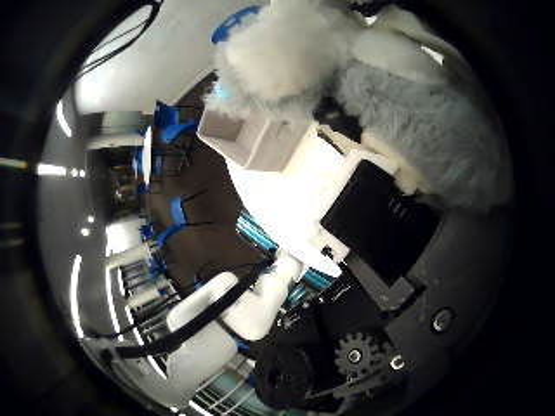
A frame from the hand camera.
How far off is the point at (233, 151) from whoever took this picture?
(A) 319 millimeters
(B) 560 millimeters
(A) 319 millimeters

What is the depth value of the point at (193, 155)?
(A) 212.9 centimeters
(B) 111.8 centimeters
(A) 212.9 centimeters

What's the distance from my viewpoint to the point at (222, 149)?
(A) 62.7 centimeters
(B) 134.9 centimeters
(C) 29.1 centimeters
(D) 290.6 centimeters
(C) 29.1 centimeters

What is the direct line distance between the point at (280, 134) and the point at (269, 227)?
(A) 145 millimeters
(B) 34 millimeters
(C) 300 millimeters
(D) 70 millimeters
(C) 300 millimeters

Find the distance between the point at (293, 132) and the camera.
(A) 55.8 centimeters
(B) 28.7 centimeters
(B) 28.7 centimeters

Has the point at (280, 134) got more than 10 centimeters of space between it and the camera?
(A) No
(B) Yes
(B) Yes

